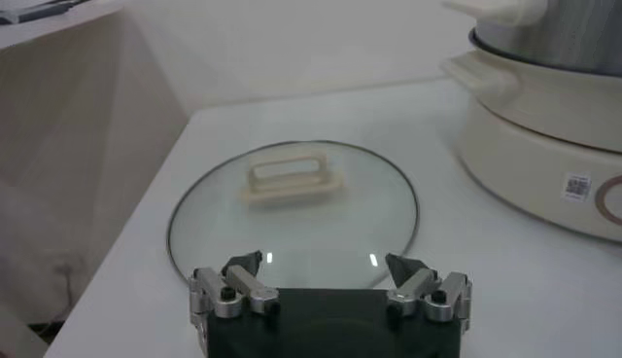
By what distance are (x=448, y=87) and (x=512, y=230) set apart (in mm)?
372

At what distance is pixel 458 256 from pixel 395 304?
0.569ft

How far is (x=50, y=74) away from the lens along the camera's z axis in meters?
0.614

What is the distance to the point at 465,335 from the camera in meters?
0.236

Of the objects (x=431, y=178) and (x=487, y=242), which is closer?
(x=487, y=242)

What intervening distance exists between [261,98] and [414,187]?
1.299ft

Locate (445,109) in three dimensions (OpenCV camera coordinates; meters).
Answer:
(0.220, -0.118, 0.528)

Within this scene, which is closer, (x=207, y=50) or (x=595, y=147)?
(x=595, y=147)

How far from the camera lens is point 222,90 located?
2.115 feet

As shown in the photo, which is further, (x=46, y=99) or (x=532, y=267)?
(x=46, y=99)

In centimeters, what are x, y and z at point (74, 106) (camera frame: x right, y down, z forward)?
(-49.2, -15.2, 65.2)

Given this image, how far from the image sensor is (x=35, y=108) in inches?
25.70

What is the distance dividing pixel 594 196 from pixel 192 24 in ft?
2.036

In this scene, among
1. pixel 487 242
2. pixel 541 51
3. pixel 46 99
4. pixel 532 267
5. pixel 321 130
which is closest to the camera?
pixel 541 51

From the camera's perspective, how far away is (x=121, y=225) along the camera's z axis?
0.836 metres

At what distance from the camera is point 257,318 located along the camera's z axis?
14.1 cm

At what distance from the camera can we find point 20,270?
0.925m

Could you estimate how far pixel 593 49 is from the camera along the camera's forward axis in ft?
0.714

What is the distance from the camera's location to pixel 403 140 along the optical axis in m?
0.465

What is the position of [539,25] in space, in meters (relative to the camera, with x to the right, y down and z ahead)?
(0.172, -0.117, 0.239)

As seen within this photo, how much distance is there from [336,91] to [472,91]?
38.0cm

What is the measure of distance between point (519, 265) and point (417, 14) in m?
0.475

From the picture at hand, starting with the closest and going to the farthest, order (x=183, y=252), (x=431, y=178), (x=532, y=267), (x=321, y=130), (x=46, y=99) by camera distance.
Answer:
(x=532, y=267), (x=183, y=252), (x=431, y=178), (x=321, y=130), (x=46, y=99)
